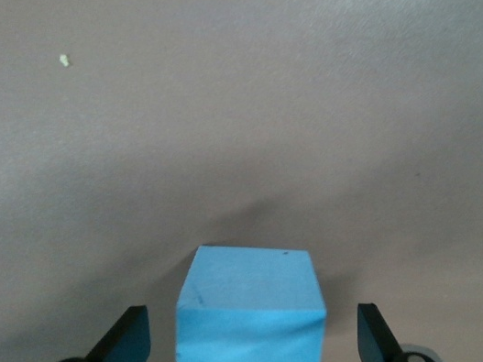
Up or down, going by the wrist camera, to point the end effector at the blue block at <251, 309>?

Up.

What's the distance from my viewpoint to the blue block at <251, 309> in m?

0.136 meters.

